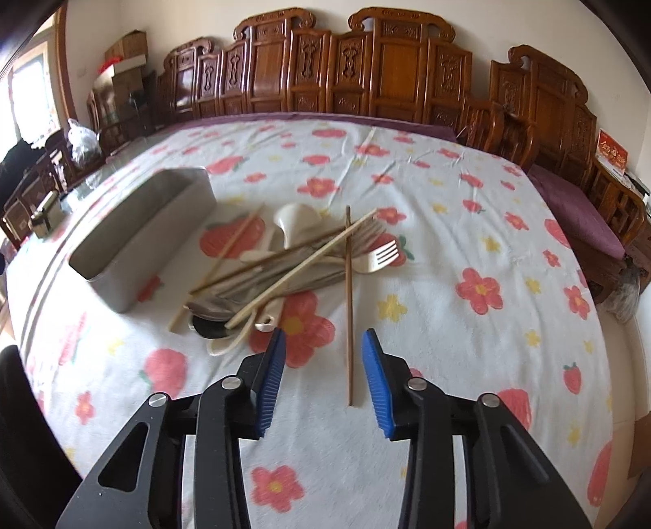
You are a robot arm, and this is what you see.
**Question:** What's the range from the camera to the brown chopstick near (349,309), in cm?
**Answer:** about 20.4 centimeters

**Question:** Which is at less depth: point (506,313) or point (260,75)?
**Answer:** point (506,313)

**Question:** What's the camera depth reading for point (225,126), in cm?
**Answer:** about 62.8 centimeters

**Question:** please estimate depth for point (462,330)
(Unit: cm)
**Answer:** about 18.7 centimeters

